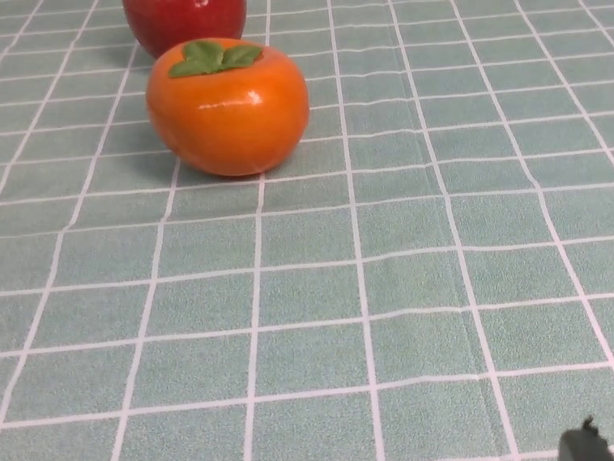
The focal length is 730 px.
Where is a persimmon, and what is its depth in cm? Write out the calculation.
Pixel: (226, 90)
Edge pixels: (147, 107), (309, 107)
Apparent size = 309 - 147 = 162 px
Physical size ≈ 8.3 cm
Depth = focal length * physical size / apparent size = 730 * 8.3 / 162 = 37.4 cm
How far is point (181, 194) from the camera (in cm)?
39.5
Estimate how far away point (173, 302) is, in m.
0.33
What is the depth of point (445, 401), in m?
0.28
